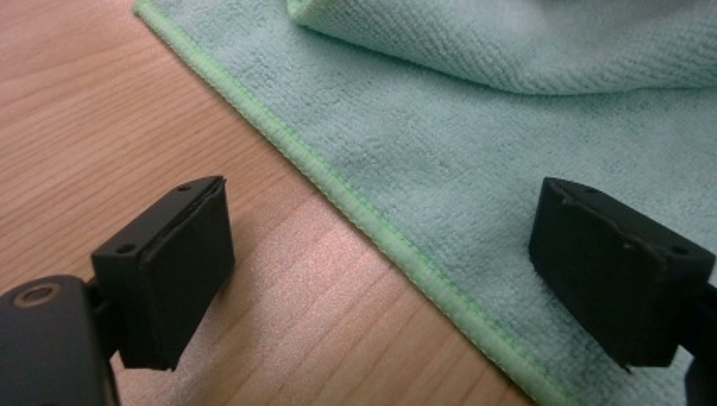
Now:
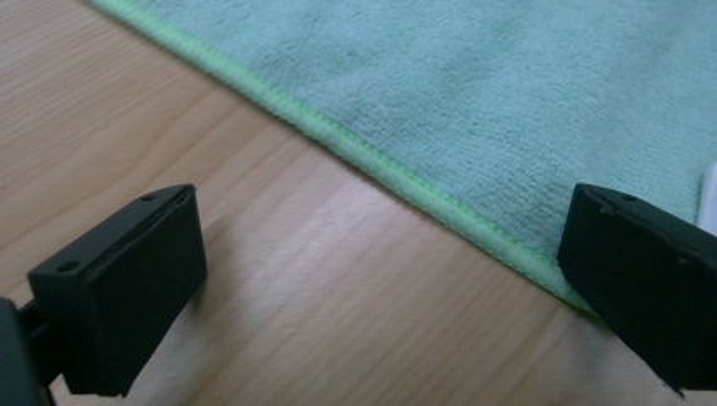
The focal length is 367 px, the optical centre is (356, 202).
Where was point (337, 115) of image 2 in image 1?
[433, 246]
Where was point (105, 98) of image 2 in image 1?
hidden
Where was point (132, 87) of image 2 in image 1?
hidden
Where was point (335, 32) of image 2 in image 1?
[422, 142]
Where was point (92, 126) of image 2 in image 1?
hidden
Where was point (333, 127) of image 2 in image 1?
[431, 261]
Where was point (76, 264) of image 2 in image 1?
on the gripper
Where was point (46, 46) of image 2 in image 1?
[109, 153]
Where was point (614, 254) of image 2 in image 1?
on the gripper
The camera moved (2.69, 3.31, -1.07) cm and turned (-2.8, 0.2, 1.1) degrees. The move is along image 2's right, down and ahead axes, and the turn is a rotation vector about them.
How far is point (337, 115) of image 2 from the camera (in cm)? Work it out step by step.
Match in image 1: (433, 246)
Lens distortion: small
Corrected for the turn = (433, 246) rotated by (2.8, -0.2, -1.1) degrees = (432, 226)
Shift in y = 226 - 115 = 111 px
Pixels from centre = 226 - 202 = 24 px
Depth = (focal length · move down - pixels from centre · move ahead) / shift = (367 · 3.31 - 24 · (-1.07)) / 111 = (1214.77 - (-25.68)) / 111 = 1240.45 / 111 = 11.2 cm
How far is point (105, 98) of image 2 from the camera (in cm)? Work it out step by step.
Match in image 1: hidden, so can't triangulate
Estimated depth ≈ 11.4 cm
